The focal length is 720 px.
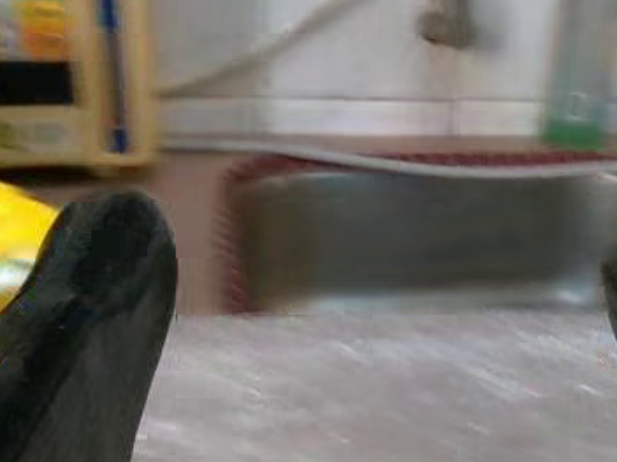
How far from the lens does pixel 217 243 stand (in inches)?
18.18

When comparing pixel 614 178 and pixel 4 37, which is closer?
pixel 4 37

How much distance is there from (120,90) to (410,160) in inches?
10.53

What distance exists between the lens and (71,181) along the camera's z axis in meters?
0.545

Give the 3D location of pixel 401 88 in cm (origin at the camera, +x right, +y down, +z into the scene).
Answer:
(9.3, -14.3, 70.6)

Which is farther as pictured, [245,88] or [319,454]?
[245,88]

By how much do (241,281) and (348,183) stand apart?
0.237 m

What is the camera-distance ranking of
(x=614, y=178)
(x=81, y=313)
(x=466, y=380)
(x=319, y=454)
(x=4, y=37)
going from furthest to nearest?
1. (x=614, y=178)
2. (x=4, y=37)
3. (x=466, y=380)
4. (x=319, y=454)
5. (x=81, y=313)

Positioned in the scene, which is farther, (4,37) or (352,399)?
(4,37)

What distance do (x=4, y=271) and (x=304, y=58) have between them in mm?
452

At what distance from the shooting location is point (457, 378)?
0.900 feet

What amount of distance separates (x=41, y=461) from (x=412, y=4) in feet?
2.196

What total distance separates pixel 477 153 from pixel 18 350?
2.120ft

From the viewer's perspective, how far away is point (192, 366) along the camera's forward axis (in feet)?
0.883

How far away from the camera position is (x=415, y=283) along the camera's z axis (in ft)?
2.232

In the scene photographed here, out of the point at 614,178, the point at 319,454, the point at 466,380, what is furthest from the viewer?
the point at 614,178

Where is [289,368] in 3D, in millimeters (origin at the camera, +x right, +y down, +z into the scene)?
(-8, 52, 272)

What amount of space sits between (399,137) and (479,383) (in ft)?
1.546

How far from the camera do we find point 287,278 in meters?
0.636

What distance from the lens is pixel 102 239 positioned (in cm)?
8.9

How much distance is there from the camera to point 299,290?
64.6cm

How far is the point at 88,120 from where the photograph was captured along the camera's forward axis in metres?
0.514

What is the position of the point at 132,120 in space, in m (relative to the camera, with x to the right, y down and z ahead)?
(-0.128, -0.081, 0.524)
